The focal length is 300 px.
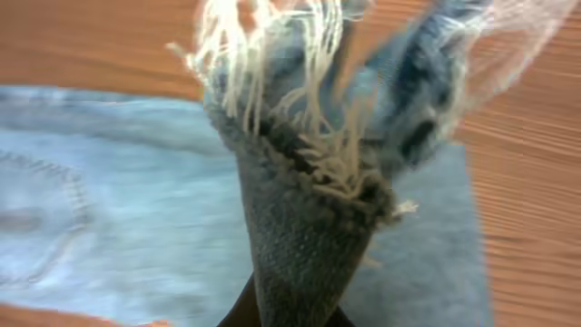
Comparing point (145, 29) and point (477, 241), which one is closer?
point (477, 241)

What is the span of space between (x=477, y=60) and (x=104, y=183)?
401 millimetres

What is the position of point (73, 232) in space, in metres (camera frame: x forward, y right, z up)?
(0.272, -0.200, -0.065)

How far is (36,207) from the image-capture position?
27.5 cm

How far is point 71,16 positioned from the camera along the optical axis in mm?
342

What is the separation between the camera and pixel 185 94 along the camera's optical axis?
0.318 m

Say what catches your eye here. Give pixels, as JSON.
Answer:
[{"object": "frayed hem", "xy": [300, 136]}]

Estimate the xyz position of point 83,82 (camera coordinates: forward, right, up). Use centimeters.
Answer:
(32.8, -22.9, 9.0)

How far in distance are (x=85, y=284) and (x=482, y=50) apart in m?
0.446

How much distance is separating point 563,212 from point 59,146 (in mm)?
490

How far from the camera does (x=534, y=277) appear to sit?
0.884 ft

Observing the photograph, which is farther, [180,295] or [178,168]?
[178,168]

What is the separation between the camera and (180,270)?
0.269 metres

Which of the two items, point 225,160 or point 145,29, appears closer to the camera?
point 225,160

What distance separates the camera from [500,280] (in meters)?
0.271

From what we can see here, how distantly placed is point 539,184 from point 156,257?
371 millimetres

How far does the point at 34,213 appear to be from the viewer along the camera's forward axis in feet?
0.894

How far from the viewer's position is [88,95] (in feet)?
1.030
